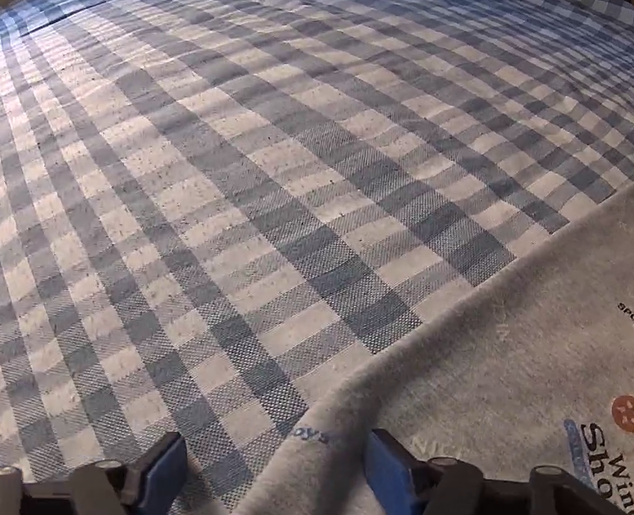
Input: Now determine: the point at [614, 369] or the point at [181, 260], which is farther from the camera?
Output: The point at [181, 260].
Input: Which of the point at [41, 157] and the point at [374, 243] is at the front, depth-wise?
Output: The point at [374, 243].
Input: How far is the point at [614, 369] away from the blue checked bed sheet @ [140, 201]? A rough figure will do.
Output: 252 millimeters.
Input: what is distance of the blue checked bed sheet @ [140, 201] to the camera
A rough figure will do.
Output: 251 millimeters.
